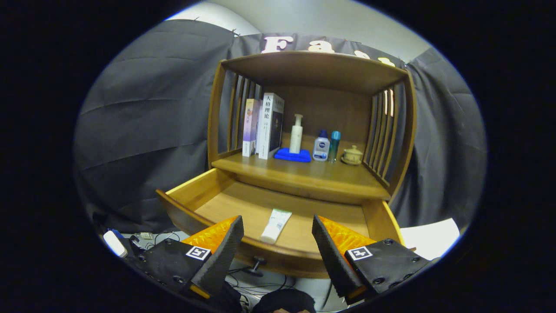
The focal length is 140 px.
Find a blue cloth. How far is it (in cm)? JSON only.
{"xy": [282, 154], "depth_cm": 52.7}
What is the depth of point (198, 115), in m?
0.803
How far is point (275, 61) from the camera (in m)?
0.326
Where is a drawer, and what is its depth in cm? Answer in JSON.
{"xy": [213, 198], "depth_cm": 40.1}
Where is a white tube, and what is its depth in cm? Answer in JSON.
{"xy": [280, 215], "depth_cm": 35.0}
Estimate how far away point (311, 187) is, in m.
0.329
